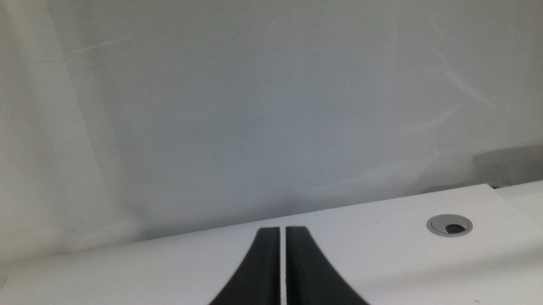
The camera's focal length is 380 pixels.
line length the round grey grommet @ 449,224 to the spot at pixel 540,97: 28.6 cm
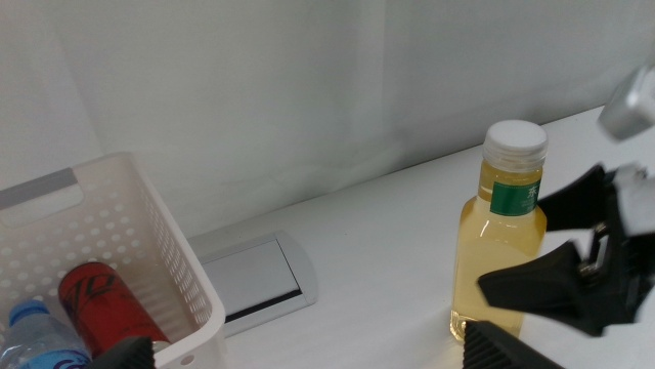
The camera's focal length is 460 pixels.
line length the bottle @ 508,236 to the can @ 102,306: 32.6 cm
